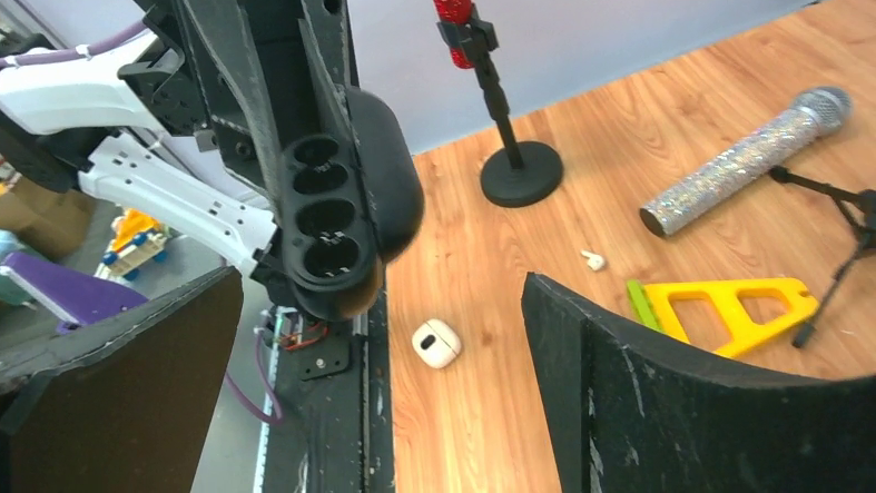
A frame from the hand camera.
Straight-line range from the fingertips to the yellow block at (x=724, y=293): 41.5 centimeters.
